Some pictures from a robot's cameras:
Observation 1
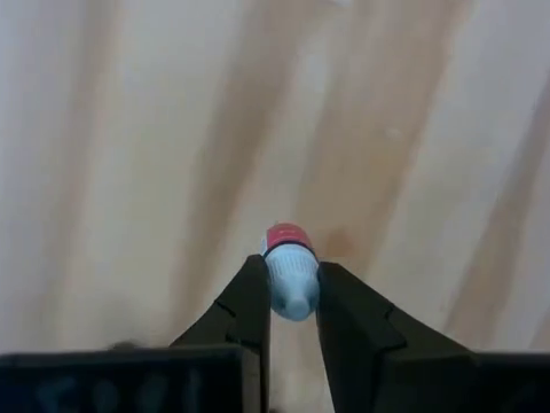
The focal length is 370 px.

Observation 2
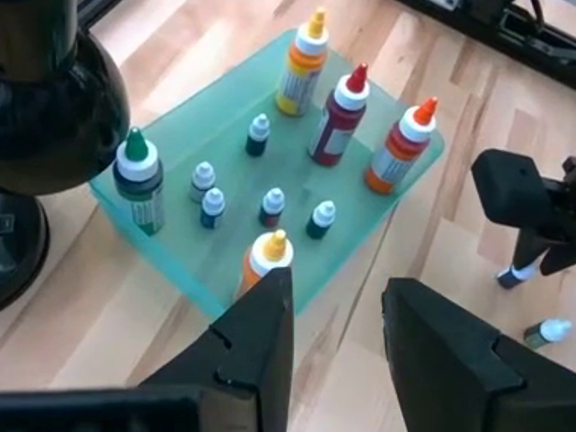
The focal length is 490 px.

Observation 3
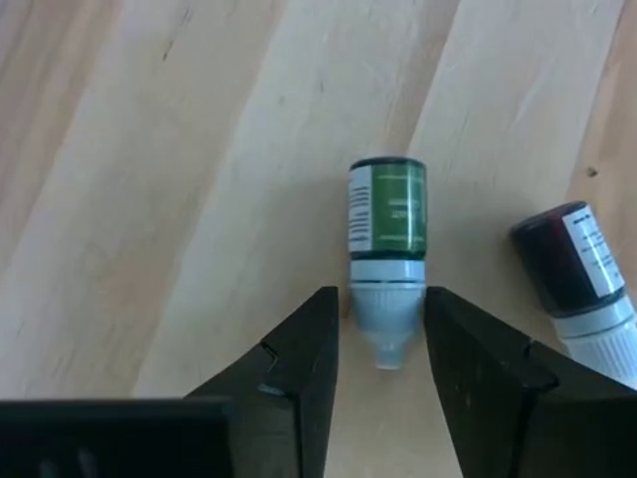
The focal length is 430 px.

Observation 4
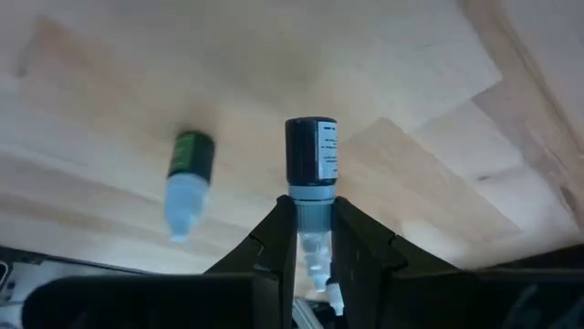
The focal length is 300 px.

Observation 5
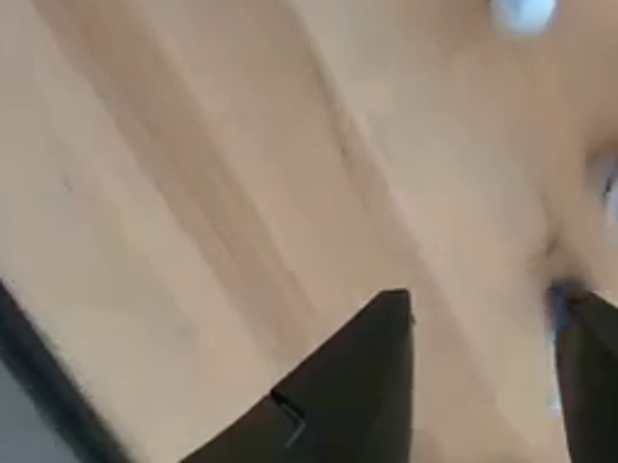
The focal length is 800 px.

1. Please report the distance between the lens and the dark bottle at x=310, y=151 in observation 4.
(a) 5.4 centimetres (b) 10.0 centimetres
b
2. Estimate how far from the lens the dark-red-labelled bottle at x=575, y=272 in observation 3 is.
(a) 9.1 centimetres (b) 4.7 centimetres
a
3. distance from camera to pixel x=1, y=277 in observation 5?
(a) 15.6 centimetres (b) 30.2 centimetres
b
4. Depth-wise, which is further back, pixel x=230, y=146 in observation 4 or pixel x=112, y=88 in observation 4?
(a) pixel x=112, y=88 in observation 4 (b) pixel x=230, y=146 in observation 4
b
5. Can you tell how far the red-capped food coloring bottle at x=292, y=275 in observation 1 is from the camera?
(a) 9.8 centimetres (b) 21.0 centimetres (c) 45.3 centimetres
a
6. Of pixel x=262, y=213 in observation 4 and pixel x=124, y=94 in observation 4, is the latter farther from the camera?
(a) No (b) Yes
a
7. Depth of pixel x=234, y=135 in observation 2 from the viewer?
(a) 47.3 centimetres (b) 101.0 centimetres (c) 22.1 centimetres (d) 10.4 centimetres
a
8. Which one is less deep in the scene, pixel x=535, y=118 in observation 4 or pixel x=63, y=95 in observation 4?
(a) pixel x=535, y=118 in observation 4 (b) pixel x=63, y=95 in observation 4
b
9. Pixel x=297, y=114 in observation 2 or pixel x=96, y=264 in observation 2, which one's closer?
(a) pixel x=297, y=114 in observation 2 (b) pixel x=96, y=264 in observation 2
b
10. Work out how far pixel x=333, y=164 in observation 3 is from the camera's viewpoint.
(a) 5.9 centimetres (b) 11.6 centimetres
b
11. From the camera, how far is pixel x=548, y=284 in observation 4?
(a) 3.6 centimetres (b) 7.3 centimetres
a
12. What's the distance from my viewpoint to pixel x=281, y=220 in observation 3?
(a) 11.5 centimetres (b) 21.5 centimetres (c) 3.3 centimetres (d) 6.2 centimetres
a
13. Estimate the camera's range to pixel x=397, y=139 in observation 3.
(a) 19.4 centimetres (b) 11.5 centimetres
b
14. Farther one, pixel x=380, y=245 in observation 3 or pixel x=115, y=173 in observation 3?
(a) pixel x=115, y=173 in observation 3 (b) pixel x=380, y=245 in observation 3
a
